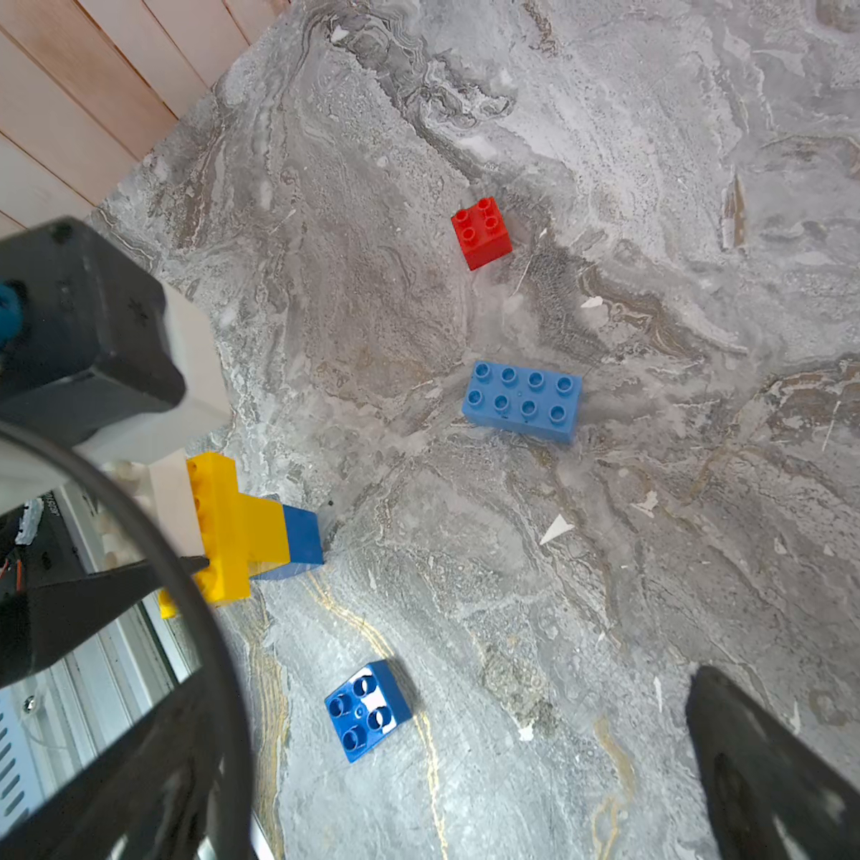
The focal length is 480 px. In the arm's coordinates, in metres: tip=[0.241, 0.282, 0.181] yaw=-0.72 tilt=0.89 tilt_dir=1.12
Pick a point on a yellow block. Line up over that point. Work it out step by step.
Yellow block: at (244, 528)
Spot straight below the gripper: (562, 658)
Error right in the image ≈ -0.140 m
Error up in the image ≈ 0.053 m
Image right, in the arm's axes = (cos(yaw), sin(yaw)) = (cos(-0.72), sin(-0.72)) = (0.752, -0.659)
Image up, in the arm's axes = (-sin(yaw), cos(yaw)) = (0.659, 0.752)
Move = error right × image right + error up × image up = -0.140 × (0.752, -0.659) + 0.053 × (0.659, 0.752) = (-0.070, 0.132) m
Target = tip + move = (0.241, 0.282) + (-0.070, 0.132) = (0.171, 0.414) m
Distance to move = √((-0.070)² + 0.132²) = 0.149 m
Lined up to begin with (within 0.02 m)? 0.149 ≥ 0.02, so no
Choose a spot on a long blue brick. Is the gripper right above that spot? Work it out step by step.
Long blue brick: at (522, 400)
Spot straight below the gripper: (562, 658)
Error right in the image ≈ -0.011 m
Error up in the image ≈ 0.126 m
Image right, in the arm's axes = (cos(yaw), sin(yaw)) = (cos(-0.72), sin(-0.72)) = (0.752, -0.659)
Image up, in the arm's axes = (-sin(yaw), cos(yaw)) = (0.659, 0.752)
Move = error right × image right + error up × image up = -0.011 × (0.752, -0.659) + 0.126 × (0.659, 0.752) = (0.075, 0.102) m
Target = tip + move = (0.241, 0.282) + (0.075, 0.102) = (0.316, 0.384) m
Distance to move = √(0.075² + 0.102²) = 0.127 m
Lined up (within 0.02 m)? 0.127 ≥ 0.02, so no
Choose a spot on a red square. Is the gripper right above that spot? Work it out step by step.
Red square: at (481, 230)
Spot straight below the gripper: (562, 658)
Error right in the image ≈ -0.035 m
Error up in the image ≈ 0.246 m
Image right, in the arm's axes = (cos(yaw), sin(yaw)) = (cos(-0.72), sin(-0.72)) = (0.752, -0.659)
Image up, in the arm's axes = (-sin(yaw), cos(yaw)) = (0.659, 0.752)
Move = error right × image right + error up × image up = -0.035 × (0.752, -0.659) + 0.246 × (0.659, 0.752) = (0.136, 0.208) m
Target = tip + move = (0.241, 0.282) + (0.136, 0.208) = (0.377, 0.490) m
Distance to move = √(0.136² + 0.208²) = 0.249 m
Lined up (within 0.02 m)? 0.249 ≥ 0.02, so no
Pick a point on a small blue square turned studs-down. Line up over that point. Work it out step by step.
Small blue square turned studs-down: at (368, 712)
Spot straight below the gripper: (562, 658)
Error right in the image ≈ -0.100 m
Error up in the image ≈ -0.025 m
Image right, in the arm's axes = (cos(yaw), sin(yaw)) = (cos(-0.72), sin(-0.72)) = (0.752, -0.659)
Image up, in the arm's axes = (-sin(yaw), cos(yaw)) = (0.659, 0.752)
Move = error right × image right + error up × image up = -0.100 × (0.752, -0.659) + (-0.025) × (0.659, 0.752) = (-0.092, 0.047) m
Target = tip + move = (0.241, 0.282) + (-0.092, 0.047) = (0.149, 0.329) m
Distance to move = √((-0.092)² + 0.047²) = 0.103 m
Lined up to begin with (within 0.02 m)? 0.103 ≥ 0.02, so no
